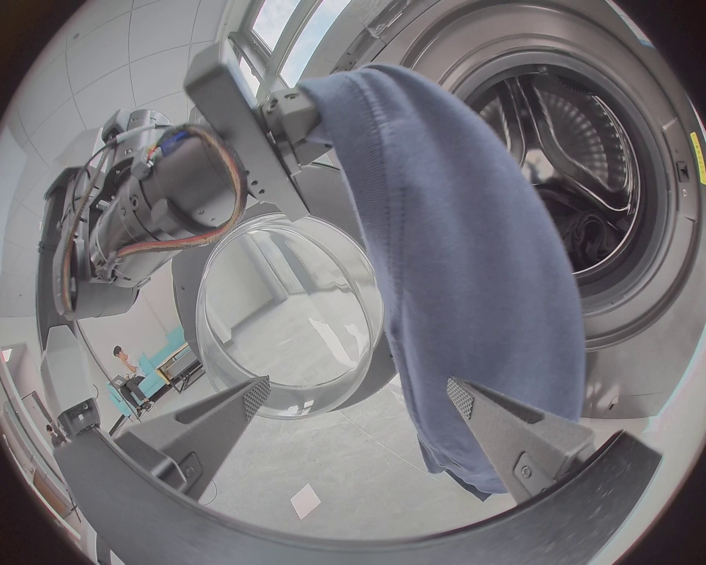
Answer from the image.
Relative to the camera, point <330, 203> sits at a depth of 25 centimeters.
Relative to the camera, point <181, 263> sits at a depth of 24 centimeters.
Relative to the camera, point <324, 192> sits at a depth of 24 centimeters.
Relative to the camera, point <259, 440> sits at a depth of 59 centimeters.
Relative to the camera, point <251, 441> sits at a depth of 58 centimeters.
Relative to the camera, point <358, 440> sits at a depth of 47 centimeters.
